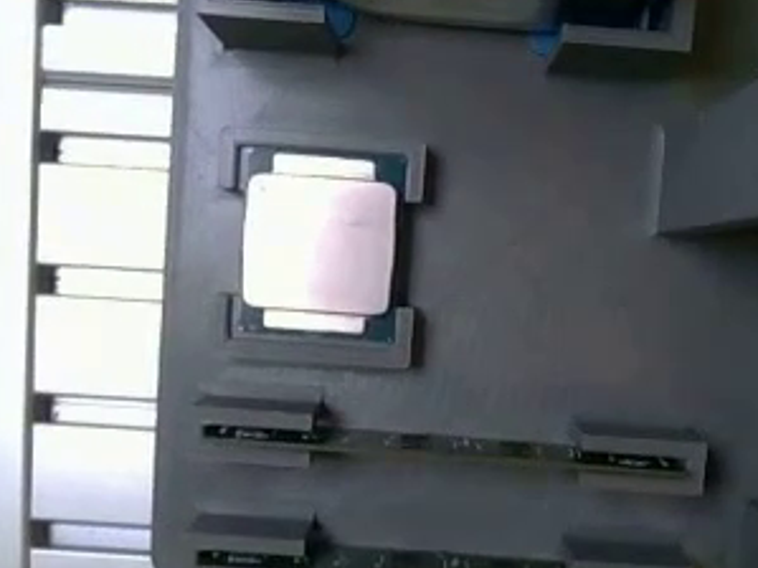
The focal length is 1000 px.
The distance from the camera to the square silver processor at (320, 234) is 28.3 cm.
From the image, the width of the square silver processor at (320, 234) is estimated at 4.2 cm.
